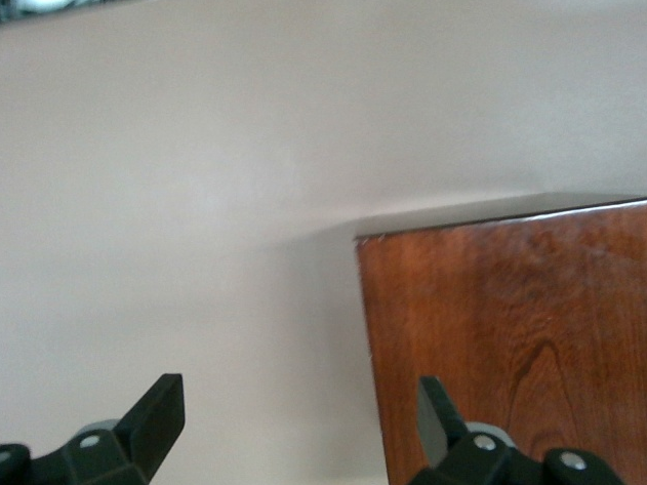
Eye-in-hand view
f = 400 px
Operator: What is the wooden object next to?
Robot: The wooden object is next to a pale, plain surface.
Operator: Could you work out the distance between the point at (325, 13) and the box at (507, 346)? Round it.
Robot: 48 centimeters
Operator: Depth to the point at (373, 105), please. Round it.
Robot: 55 centimeters
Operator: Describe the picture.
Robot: Two black gripper fingers are at the bottom of the view, with a reddish-brown wooden object on the right against a plain off-white surface.
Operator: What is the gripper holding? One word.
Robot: Nothing
Operator: Which one is farther, camera-wise: the point at (325, 13) or the box at (507, 346)?
Robot: the point at (325, 13)
